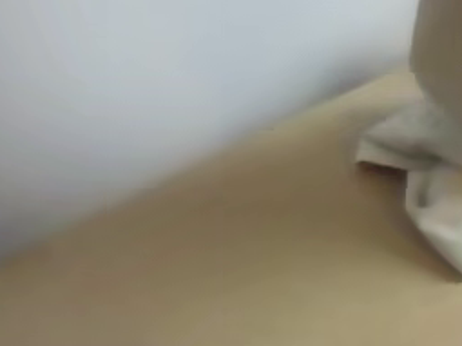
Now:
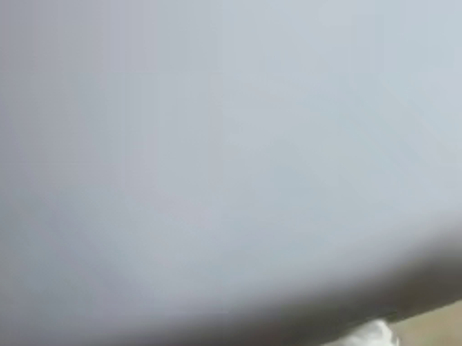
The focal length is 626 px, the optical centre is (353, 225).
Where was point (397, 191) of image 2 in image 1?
[280, 18]
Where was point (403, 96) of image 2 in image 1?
out of view
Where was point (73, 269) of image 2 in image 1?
[2, 148]
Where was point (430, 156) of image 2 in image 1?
out of view
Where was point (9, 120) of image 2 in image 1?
out of view
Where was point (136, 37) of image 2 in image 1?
out of view
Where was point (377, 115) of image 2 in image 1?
out of view
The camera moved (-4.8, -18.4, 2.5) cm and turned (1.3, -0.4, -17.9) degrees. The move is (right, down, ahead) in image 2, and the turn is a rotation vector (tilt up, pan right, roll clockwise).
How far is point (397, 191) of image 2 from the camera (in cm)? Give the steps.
In image 1: (280, 18)
Lens distortion: too large to triangulate
Depth by eye ~ 61.8 cm
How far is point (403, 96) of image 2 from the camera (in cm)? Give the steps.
In image 1: out of view, so can't triangulate
Depth by eye ~ 54.8 cm
